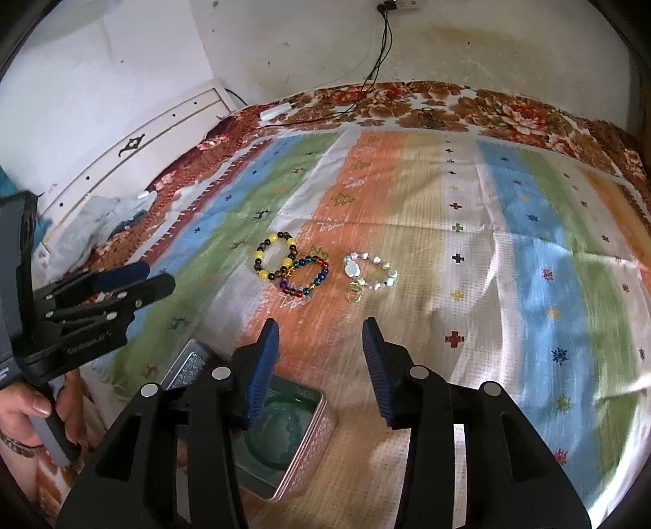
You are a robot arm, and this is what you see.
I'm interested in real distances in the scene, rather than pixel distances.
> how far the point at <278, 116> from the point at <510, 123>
0.884 m
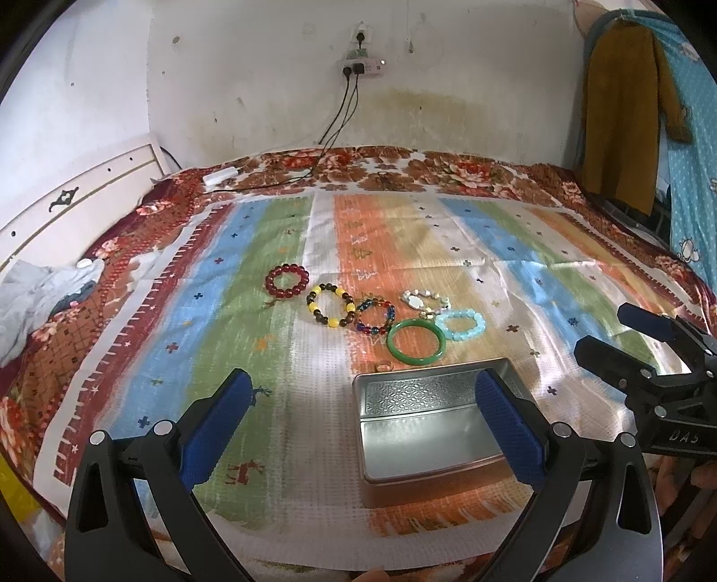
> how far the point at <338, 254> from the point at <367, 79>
0.865 m
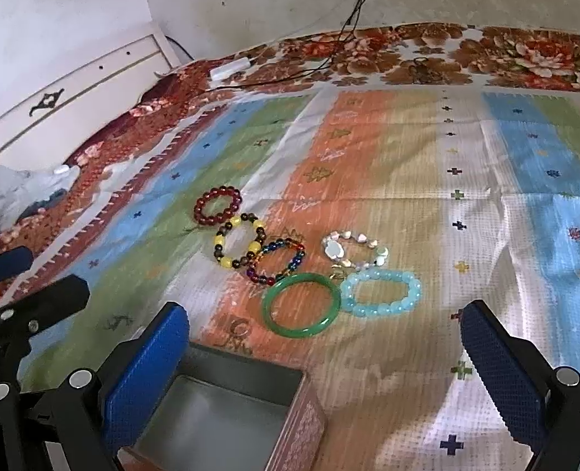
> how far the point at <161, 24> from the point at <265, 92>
0.767 m
